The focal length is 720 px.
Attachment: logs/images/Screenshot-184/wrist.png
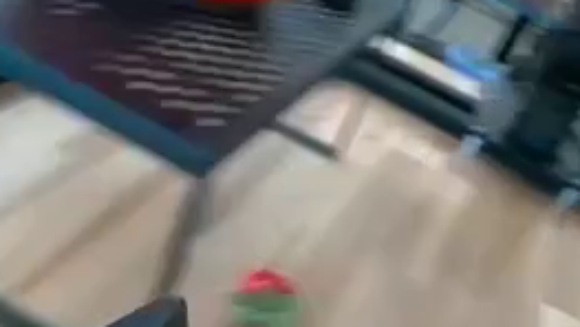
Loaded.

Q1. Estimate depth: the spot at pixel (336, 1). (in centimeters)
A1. approximately 45.9 centimeters

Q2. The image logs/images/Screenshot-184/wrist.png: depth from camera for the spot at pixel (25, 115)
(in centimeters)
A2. approximately 49.2 centimeters

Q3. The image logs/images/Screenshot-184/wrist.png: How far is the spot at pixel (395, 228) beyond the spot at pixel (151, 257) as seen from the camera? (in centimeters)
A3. approximately 12.0 centimeters

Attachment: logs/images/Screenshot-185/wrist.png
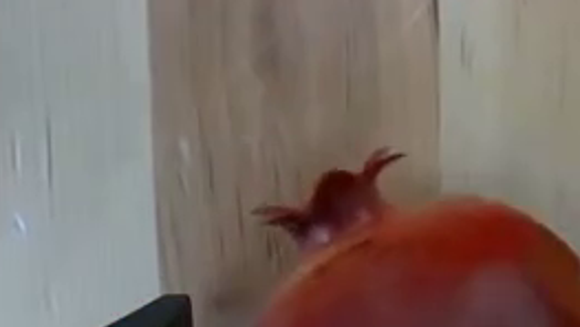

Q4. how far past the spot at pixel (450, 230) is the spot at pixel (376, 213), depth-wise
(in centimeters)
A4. approximately 2.6 centimeters

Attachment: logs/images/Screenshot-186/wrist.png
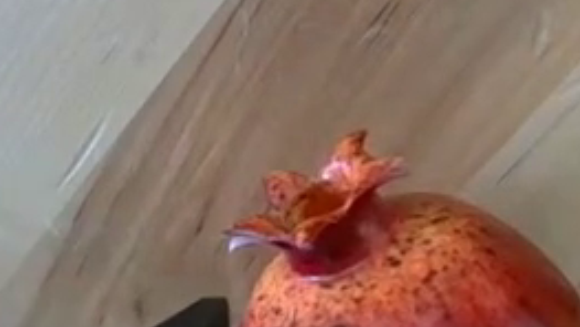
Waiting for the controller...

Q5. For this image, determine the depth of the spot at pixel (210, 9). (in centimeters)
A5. approximately 9.8 centimeters

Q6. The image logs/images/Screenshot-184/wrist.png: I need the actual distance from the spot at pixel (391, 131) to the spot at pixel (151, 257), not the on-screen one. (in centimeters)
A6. approximately 32.8 centimeters

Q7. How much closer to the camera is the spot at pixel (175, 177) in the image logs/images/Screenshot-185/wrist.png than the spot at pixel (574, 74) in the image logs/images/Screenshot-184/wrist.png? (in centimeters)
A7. 53.3 centimeters

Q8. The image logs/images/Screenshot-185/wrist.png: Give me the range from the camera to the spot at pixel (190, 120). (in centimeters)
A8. approximately 11.1 centimeters

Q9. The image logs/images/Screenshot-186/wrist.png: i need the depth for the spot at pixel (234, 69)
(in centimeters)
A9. approximately 10.1 centimeters

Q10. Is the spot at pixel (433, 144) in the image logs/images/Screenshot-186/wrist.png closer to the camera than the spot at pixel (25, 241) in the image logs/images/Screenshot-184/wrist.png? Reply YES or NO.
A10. YES

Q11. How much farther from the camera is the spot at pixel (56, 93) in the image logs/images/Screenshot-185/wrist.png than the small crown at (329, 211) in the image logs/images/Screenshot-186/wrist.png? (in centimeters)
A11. 3.0 centimeters

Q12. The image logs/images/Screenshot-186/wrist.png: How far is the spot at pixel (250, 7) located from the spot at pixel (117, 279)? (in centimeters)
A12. approximately 4.5 centimeters

